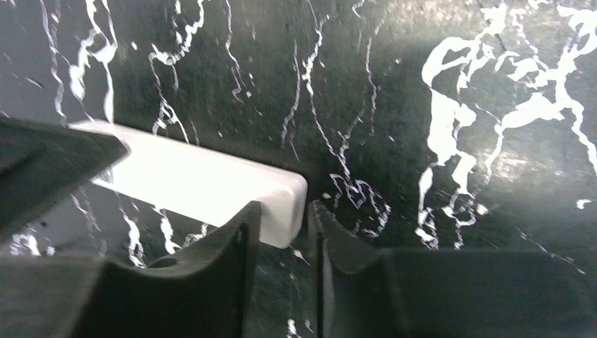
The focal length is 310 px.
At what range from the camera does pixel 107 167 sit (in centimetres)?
15.1

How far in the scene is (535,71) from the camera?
0.113m

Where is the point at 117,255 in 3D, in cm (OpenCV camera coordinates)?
(-14.5, 6.7, 24.2)

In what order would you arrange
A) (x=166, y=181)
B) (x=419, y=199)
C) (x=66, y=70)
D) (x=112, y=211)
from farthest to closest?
(x=112, y=211) → (x=66, y=70) → (x=166, y=181) → (x=419, y=199)

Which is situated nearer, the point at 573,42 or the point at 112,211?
the point at 573,42

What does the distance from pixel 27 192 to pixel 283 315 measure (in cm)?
15.3

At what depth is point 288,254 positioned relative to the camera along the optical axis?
0.182 metres

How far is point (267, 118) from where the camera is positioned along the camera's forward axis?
157 mm

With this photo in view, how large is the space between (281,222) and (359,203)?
4.1 cm

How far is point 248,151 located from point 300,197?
40mm

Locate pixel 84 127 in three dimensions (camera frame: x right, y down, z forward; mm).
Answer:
(-137, -29, 192)

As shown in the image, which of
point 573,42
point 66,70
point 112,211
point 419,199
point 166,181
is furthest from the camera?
point 112,211

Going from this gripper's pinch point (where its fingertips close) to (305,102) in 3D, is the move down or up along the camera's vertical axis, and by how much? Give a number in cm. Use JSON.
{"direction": "up", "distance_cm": 5.1}

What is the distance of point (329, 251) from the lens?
0.086m

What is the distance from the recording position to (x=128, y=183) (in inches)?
6.95

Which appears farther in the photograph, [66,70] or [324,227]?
[66,70]

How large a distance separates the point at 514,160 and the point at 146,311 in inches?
5.51

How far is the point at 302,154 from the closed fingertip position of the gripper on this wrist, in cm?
2.9

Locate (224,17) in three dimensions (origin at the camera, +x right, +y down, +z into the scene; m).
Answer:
(-0.036, -0.075, 0.148)

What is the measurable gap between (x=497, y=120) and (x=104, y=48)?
0.210 m

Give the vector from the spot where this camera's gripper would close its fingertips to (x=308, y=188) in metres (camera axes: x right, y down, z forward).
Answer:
(0.013, -0.009, 0.013)

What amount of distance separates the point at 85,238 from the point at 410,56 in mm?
275

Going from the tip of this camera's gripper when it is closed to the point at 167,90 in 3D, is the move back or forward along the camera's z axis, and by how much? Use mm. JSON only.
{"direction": "forward", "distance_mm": 24}

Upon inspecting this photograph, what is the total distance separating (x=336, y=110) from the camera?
14.4 centimetres

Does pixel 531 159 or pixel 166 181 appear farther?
pixel 166 181

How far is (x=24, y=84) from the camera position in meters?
0.213

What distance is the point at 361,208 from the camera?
156mm
